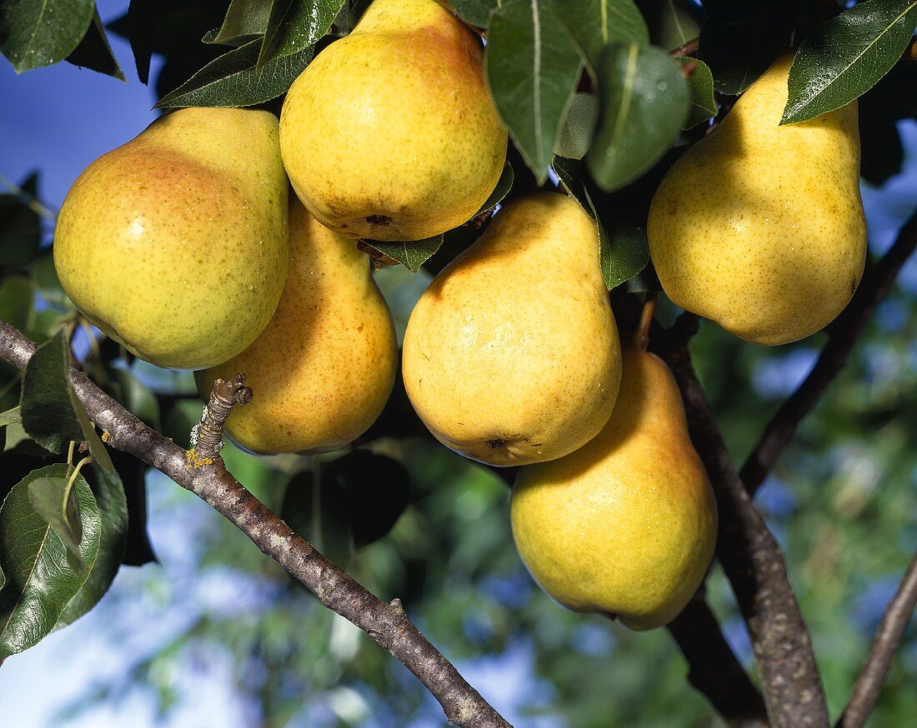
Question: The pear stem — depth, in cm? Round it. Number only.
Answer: 51

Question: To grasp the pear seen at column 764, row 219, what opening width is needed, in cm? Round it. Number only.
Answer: 7

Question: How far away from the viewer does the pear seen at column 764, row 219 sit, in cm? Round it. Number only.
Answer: 43

